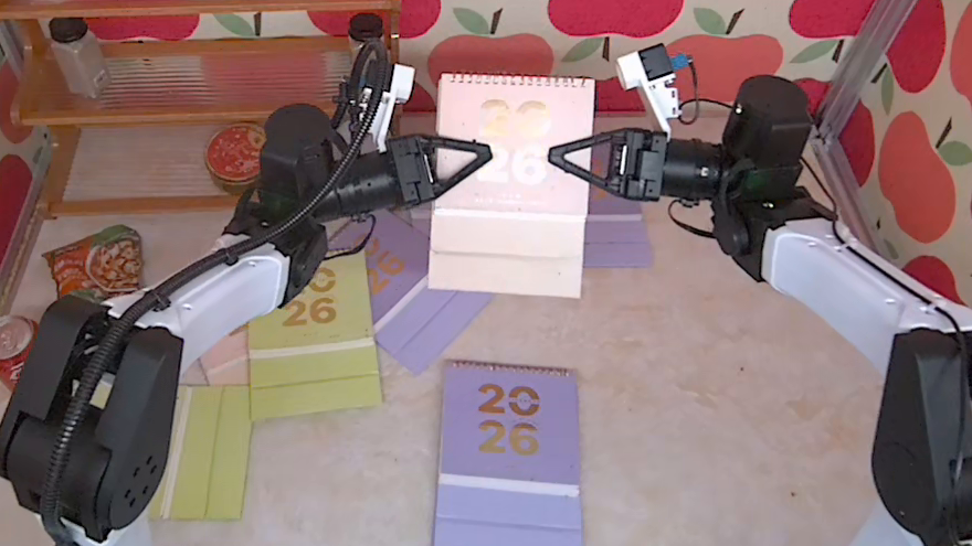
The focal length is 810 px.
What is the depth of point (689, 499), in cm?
86.7
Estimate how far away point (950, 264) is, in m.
1.006
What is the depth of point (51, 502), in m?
0.506
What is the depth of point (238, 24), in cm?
115.3
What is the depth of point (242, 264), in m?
0.644
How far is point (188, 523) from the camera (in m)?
0.854
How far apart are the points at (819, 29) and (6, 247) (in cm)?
119.4
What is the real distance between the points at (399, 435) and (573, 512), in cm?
20.5
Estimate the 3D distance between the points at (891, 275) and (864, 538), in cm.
19.4
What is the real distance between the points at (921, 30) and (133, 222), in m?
1.094
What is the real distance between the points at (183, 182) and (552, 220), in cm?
58.8
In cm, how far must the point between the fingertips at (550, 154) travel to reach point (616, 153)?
6.4
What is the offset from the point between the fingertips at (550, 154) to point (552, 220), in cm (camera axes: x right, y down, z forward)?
0.2, 6.4, -0.3
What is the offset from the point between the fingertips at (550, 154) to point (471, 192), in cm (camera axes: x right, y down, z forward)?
-7.9, 3.7, -0.5
